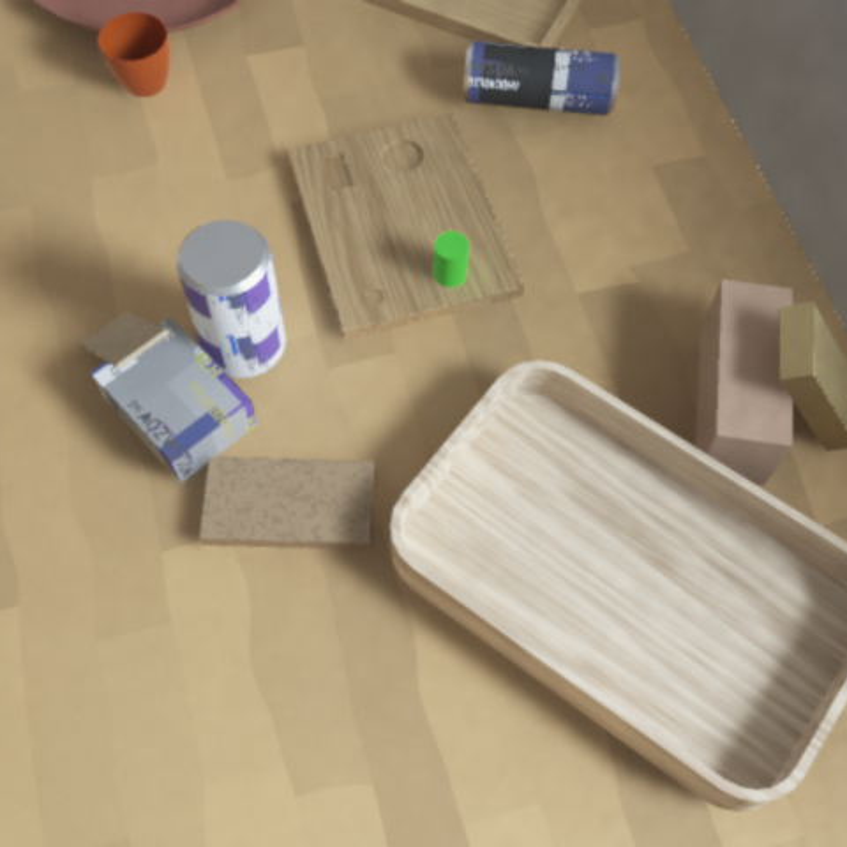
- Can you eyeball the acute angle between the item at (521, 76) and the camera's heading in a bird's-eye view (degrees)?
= 86
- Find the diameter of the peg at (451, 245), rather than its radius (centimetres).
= 2.7
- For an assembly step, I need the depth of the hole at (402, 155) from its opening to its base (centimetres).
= 0.6
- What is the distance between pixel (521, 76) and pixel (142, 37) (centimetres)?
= 34.6
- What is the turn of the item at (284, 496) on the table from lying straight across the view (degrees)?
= 1
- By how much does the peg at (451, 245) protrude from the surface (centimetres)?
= 3.9
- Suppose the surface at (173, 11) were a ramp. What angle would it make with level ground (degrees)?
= 0
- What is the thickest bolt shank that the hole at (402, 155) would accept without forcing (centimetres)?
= 3.7
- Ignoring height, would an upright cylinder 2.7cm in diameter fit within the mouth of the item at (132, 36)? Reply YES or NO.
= YES
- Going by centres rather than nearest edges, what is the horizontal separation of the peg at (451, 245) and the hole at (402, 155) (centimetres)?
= 13.0
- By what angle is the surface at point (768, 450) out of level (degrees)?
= 88
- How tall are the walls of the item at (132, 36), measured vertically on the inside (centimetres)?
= 4.7
